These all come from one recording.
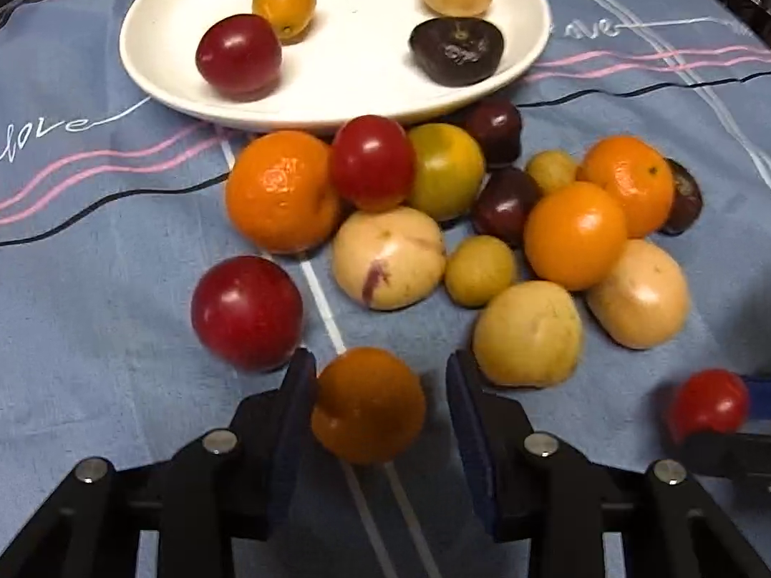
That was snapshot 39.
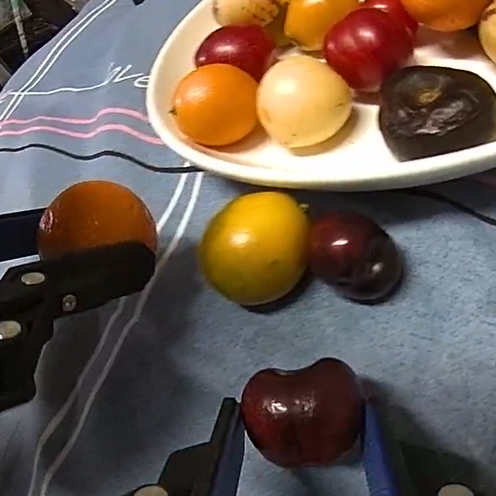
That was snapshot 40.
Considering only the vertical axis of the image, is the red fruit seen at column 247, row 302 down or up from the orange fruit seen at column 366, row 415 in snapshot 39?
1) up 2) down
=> 1) up
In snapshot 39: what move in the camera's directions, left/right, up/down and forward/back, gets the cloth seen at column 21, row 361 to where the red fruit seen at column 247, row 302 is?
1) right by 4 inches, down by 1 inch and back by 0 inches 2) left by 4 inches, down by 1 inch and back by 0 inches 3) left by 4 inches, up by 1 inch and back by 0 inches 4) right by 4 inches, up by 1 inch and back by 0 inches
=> 4) right by 4 inches, up by 1 inch and back by 0 inches
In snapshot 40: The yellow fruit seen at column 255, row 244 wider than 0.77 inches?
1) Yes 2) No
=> 1) Yes
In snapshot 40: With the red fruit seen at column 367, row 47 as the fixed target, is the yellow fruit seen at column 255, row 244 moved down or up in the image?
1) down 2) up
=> 2) up
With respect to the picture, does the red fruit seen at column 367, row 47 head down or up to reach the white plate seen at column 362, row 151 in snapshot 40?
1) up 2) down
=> 2) down
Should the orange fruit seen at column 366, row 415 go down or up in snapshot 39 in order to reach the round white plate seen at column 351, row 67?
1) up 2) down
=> 1) up
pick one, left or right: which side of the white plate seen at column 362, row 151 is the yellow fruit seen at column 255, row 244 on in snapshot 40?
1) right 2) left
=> 2) left
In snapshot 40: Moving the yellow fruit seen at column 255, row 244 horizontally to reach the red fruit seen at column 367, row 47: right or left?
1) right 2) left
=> 1) right
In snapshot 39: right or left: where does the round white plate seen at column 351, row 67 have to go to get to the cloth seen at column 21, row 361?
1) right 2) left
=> 2) left
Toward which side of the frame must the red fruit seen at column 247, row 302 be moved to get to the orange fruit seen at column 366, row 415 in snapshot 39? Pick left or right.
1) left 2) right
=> 2) right
